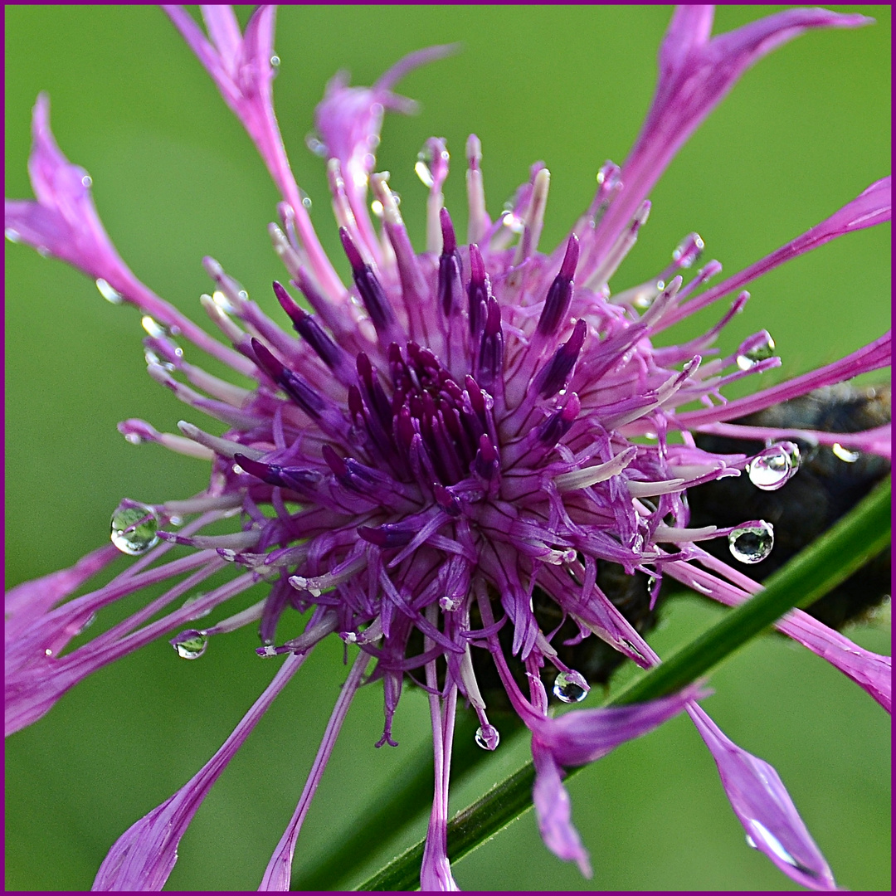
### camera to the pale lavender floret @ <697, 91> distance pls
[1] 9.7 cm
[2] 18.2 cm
[1]

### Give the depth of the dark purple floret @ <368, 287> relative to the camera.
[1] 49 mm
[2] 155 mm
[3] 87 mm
[3]

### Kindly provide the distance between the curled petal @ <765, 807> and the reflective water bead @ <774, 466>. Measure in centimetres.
1.7 cm

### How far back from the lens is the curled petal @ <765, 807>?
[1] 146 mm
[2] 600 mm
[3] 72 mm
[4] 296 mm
[3]

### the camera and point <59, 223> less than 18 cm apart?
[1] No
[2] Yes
[2]

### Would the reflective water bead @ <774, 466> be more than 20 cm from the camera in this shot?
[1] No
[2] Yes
[1]

